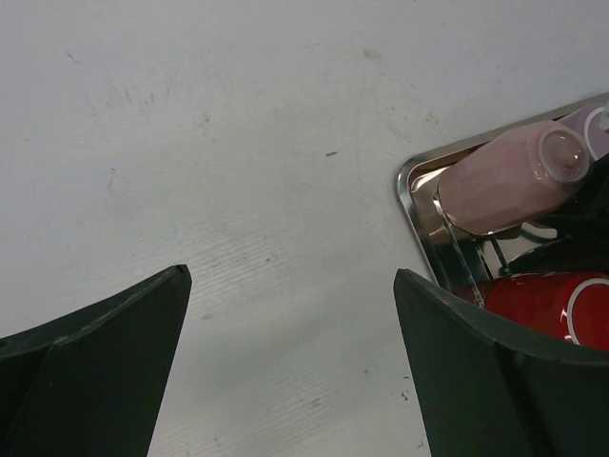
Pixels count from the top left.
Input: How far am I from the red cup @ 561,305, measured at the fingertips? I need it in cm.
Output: 25.4 cm.
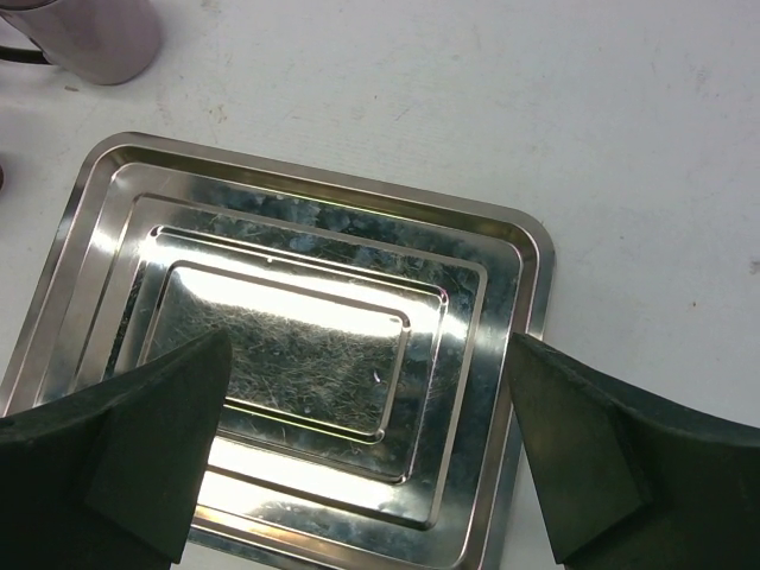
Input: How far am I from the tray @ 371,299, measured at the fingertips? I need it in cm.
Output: 17.2 cm.
